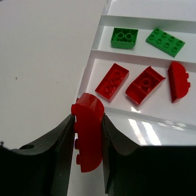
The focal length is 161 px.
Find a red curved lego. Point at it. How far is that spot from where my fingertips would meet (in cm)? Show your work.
Where the fingertips would meet: at (88, 118), depth ≈ 14.9 cm
Red curved lego: at (88, 136), depth ≈ 13.1 cm
Ahead = object depth - fingertip depth = 13.1 - 14.9 = -1.8 cm
Right of the fingertips ≈ 0.0 cm
Down from the fingertips ≈ 1.3 cm
Total distance = √(ahead² + right² + down²) = √((-1.8)² + 0.0² + 1.3²) = 2.2 cm
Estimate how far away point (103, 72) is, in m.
0.32
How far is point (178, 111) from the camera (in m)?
0.27
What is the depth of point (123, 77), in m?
0.29
